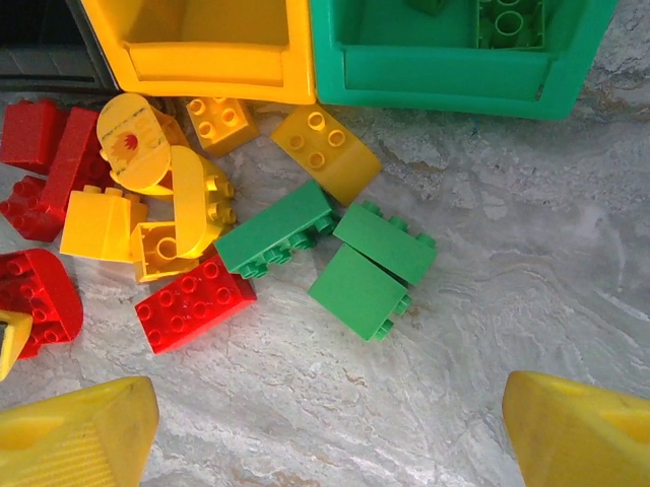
1. Starting from the centre of the picture, which direction leads away from the red lego at pixel (208, 294), left or right?
right
2. Tracing a straight line with your finger from the green brick at pixel (362, 294) toward the red lego at pixel (208, 294), do you move right or left?
left
